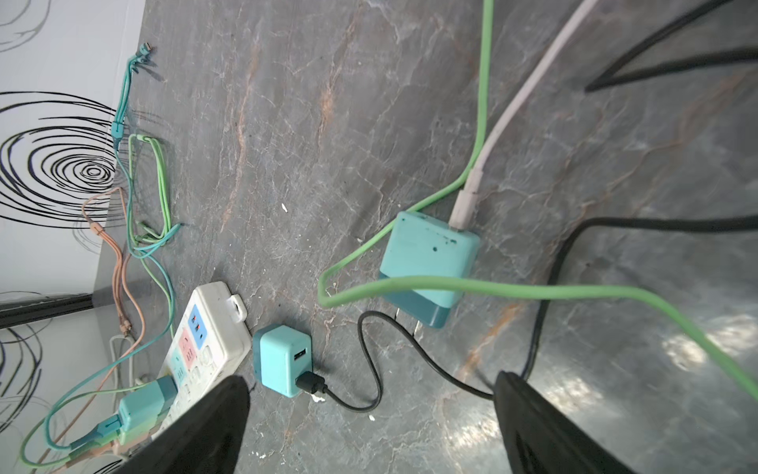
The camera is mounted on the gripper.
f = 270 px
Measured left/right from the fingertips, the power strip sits fifteen centimetres left.
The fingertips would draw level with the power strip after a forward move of twelve centimetres.
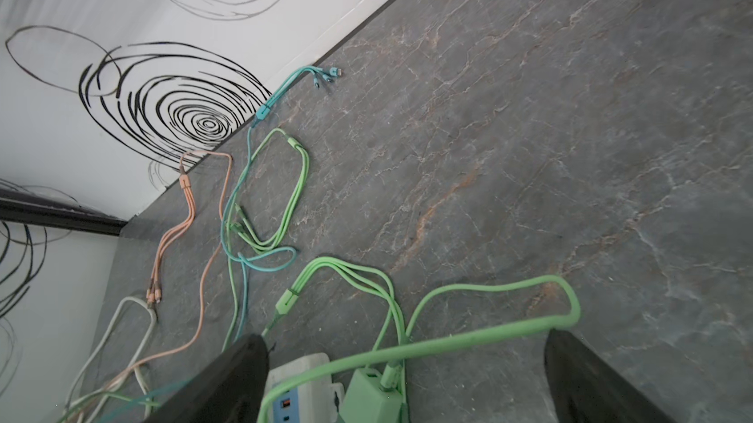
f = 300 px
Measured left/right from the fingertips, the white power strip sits eight centimetres left.
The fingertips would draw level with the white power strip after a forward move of eight centimetres.
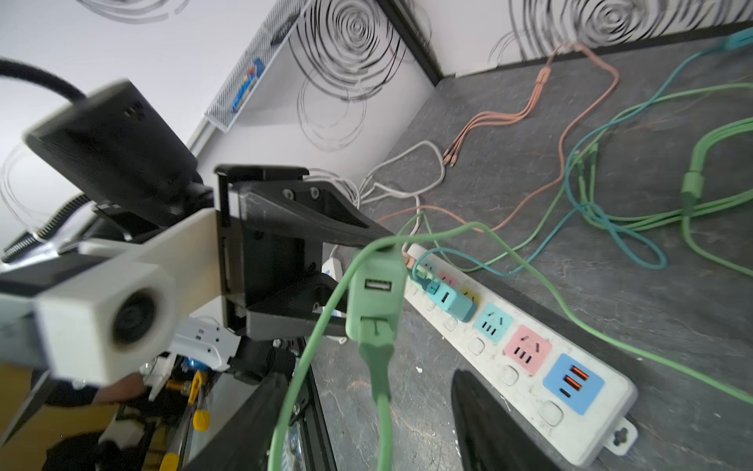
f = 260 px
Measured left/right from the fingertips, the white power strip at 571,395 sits eighteen centimetres right.
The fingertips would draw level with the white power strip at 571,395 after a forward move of eight centimetres.
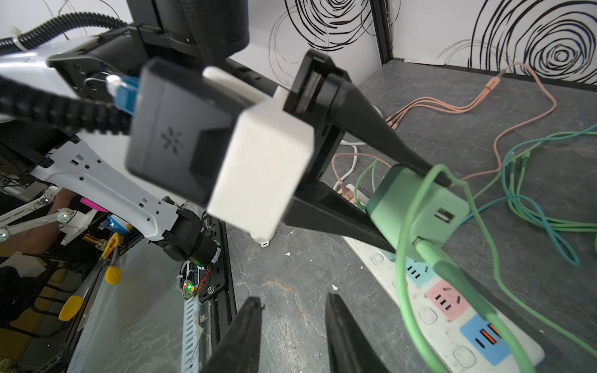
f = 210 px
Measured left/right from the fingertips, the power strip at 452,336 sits eighteen centimetres right.
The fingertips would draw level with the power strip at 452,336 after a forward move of seven centimetres.
